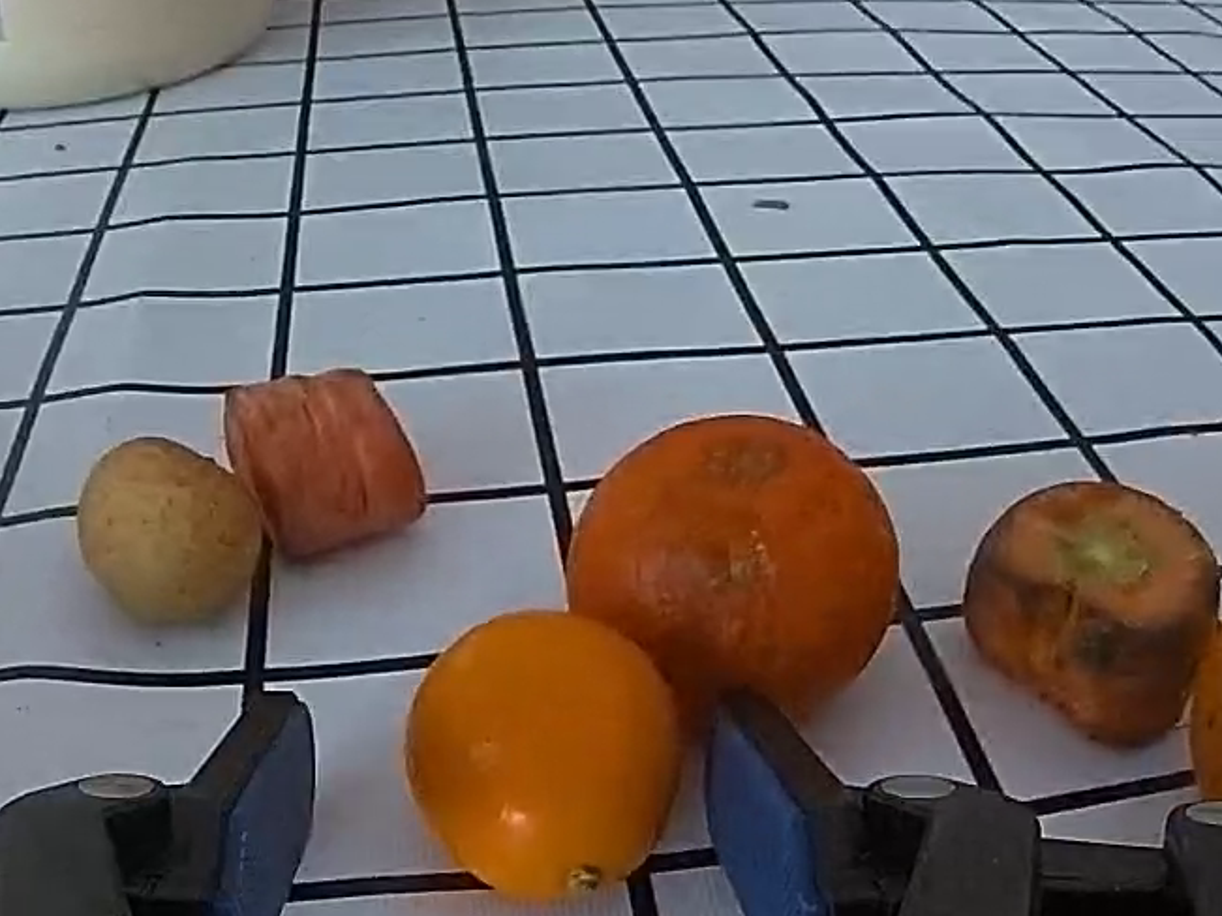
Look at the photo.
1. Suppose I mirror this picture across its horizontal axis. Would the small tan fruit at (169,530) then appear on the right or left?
left
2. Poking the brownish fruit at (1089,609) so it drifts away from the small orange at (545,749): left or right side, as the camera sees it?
left
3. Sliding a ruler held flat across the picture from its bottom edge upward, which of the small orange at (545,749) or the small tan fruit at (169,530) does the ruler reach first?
the small orange
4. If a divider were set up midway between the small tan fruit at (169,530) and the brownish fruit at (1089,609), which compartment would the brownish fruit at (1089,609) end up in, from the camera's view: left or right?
right
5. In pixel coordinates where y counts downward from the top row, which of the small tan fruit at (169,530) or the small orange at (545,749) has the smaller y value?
the small tan fruit
